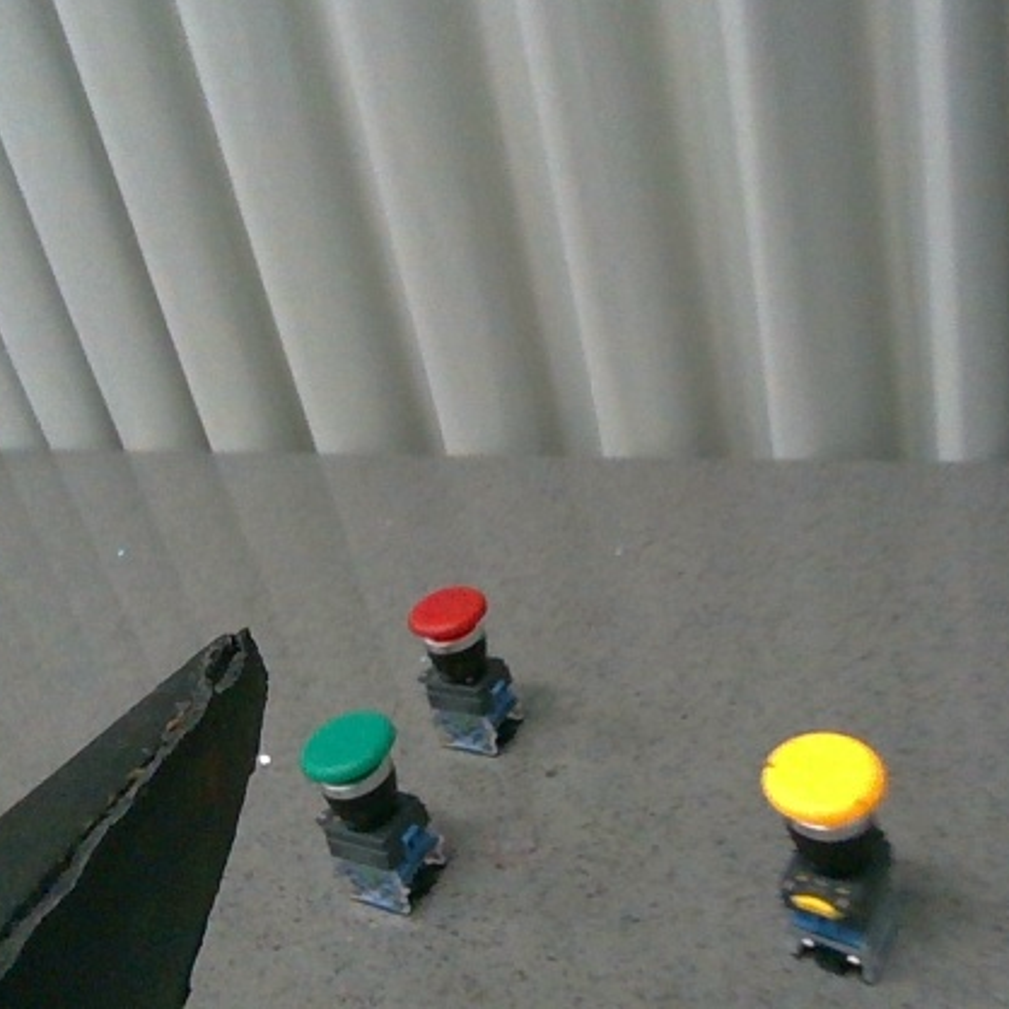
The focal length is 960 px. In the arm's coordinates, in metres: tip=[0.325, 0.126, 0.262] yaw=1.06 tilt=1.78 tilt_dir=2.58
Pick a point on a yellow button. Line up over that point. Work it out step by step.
Yellow button: pixel (831, 846)
Going straight down, the gripper lands: below the picture
Offset right in the picture ≈ 0.046 m
Offset up in the picture ≈ 0.163 m
Picture right, in the arm's axes = (cos(yaw), sin(yaw)) = (cos(1.06), sin(1.06)) = (0.489, 0.872)
Picture up, in the arm's axes = (-sin(yaw), cos(yaw)) = (-0.872, 0.489)
Move = offset right × picture right + offset up × picture up = 0.046 × (0.489, 0.872) + 0.163 × (-0.872, 0.489) = (-0.120, 0.120) m
New position = tip + move = (0.325, 0.126) + (-0.120, 0.120) = (0.205, 0.246) m
Length of the move = √((-0.120)² + 0.120²) = 0.170 m
Lined up already (within 0.02 m)? 0.170 ≥ 0.02, so no
